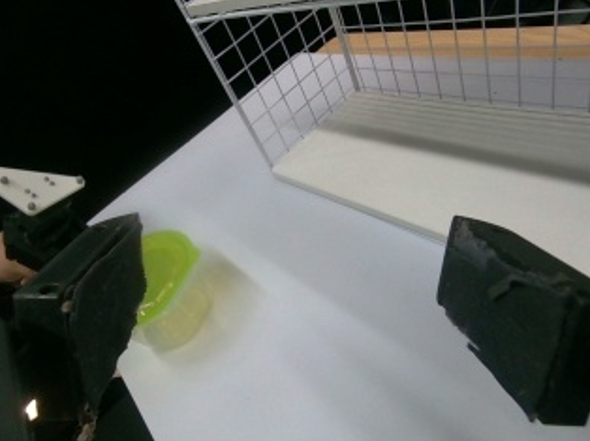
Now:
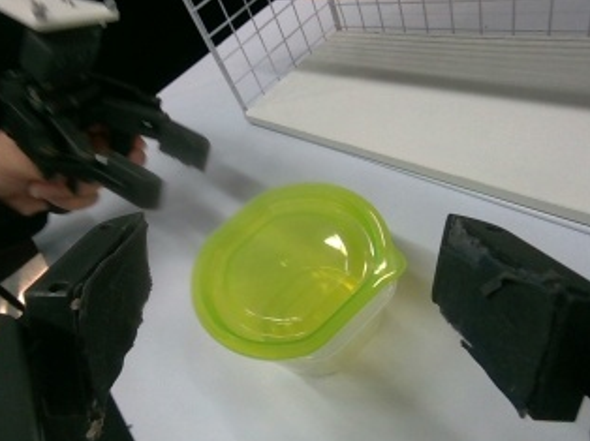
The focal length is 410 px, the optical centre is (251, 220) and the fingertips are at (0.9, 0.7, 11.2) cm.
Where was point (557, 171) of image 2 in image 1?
[560, 245]
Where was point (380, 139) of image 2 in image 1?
[399, 204]
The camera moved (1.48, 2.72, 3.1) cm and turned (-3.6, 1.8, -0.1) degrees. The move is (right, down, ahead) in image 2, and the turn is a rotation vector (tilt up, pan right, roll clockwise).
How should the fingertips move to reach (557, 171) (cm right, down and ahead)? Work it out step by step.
Same point in image 1: (560, 245)
Lens distortion: small
Corrected for the turn = (560, 245) rotated by (3.6, -1.8, 0.1) degrees = (540, 219)
Shift in y = 219 − 171 = 48 px
Pixels from centre = 219 − 220 = -1 px
Depth = (focal length × move down − pixels from centre × move ahead) ÷ shift = (410 × 2.72 − (-1) × 3.1) ÷ 48 = (1115.2 − (-3.1)) ÷ 48 = 1118.3 ÷ 48 = 23.3 cm
Right of the camera ≈ 17.6 cm
Down from the camera ≈ -2.8 cm
Offset = (right, down, depth) − fingertips = (17.6, -2.8, 23.3) − (0.9, 0.7, 11.2) = (16.7, -3.5, 12.1) cm
Between the fingers? no
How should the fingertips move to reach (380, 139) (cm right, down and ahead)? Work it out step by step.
Same point in image 1: (399, 204)
Lens distortion: small
Corrected for the turn = (399, 204) rotated by (3.6, -1.8, 0.1) degrees = (385, 179)
Shift in y = 179 − 139 = 40 px
Pixels from centre = 179 − 220 = -41 px
Depth = (focal length × move down − pixels from centre × move ahead) ÷ shift = (410 × 2.72 − (-41) × 3.1) ÷ 40 = (1115.2 − (-127.1)) ÷ 40 = 1242.3 ÷ 40 = 31.1 cm
Right of the camera = (x − centre x) × depth ÷ focal length = (380 − 251) × 31.1 ÷ 410 = 9.8 cm
Down from the camera = (y − centre y) × depth ÷ focal length = (139 − 220) × 31.1 ÷ 410 = -6.1 cm
Offset = (right, down, depth) − fingertips = (9.8, -6.1, 31.1) − (0.9, 0.7, 11.2) = (8.9, -6.8, 19.9) cm
Between the fingers? no
